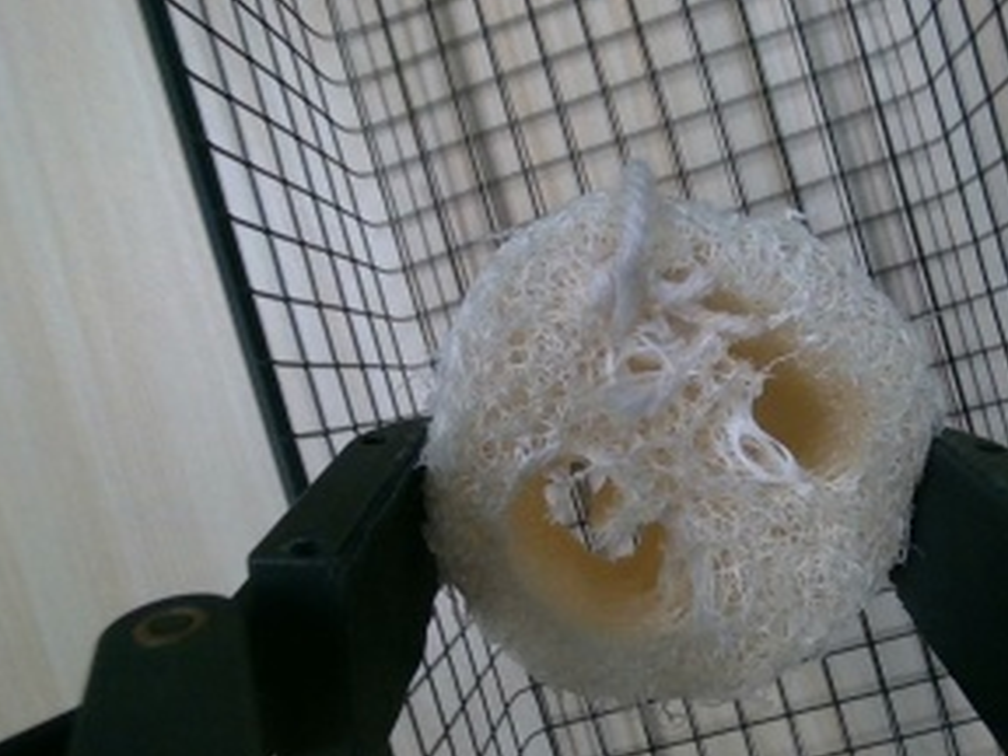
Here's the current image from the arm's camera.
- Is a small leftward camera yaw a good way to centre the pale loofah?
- no
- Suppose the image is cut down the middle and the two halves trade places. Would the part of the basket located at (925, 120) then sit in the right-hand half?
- no
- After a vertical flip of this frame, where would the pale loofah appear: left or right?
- right
